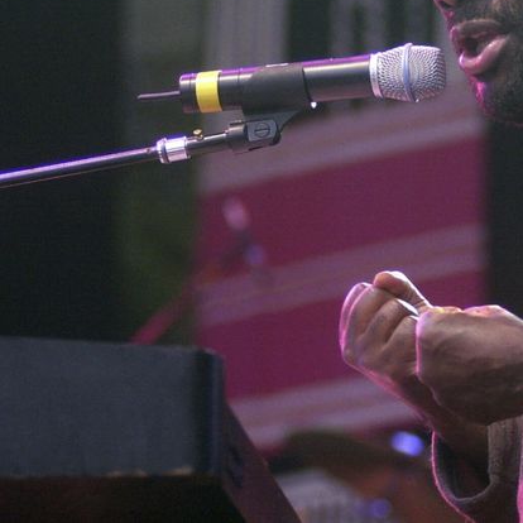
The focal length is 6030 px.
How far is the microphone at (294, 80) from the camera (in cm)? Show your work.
Edges: (139, 95), (447, 74)
Physical size across the view: about 24.4 cm
Size in pixels = sqrt((447 - 139)^2 + (95 - 74)^2) = 309 px
Distance from the camera = focal length * physical size / size in pixels = 6030 * 24.4 / 309 = 476.2 cm
